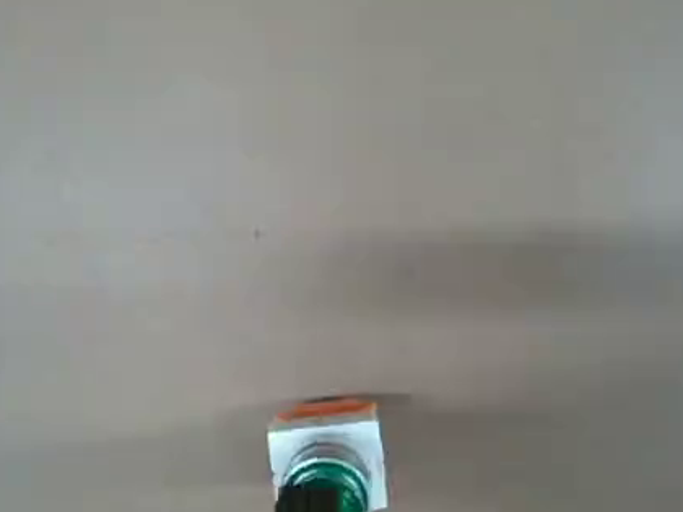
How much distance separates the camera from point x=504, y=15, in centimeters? 23.4 centimeters
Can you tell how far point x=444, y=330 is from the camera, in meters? 0.239 meters
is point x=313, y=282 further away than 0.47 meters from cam no
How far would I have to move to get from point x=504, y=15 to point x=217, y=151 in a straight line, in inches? 4.5 inches
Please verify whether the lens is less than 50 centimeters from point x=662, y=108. yes
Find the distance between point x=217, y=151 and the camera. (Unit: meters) 0.237 meters
